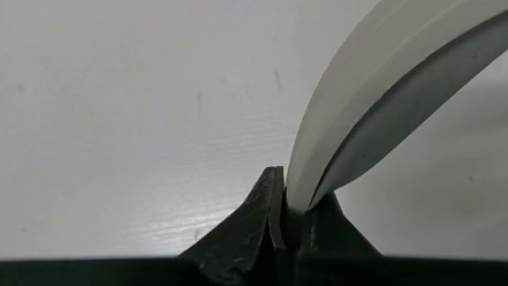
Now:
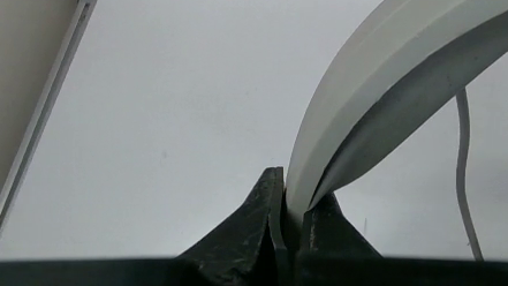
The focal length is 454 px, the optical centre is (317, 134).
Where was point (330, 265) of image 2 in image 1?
on the gripper
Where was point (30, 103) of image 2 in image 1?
out of view
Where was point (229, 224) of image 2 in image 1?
on the gripper
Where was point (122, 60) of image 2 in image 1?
out of view
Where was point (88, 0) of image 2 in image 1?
out of view
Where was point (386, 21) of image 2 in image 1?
moved
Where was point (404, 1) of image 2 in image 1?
moved
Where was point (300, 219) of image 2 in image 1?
on the gripper
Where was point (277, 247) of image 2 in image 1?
on the gripper
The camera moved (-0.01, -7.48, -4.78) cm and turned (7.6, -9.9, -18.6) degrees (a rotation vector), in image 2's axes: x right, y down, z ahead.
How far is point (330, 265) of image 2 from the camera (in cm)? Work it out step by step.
Match in image 1: it moves with the camera, so can't triangulate
Depth by eye ≈ 3.6 cm
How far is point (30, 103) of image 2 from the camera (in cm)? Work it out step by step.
Match in image 1: out of view, so can't triangulate
Depth by eye ≈ 54.5 cm
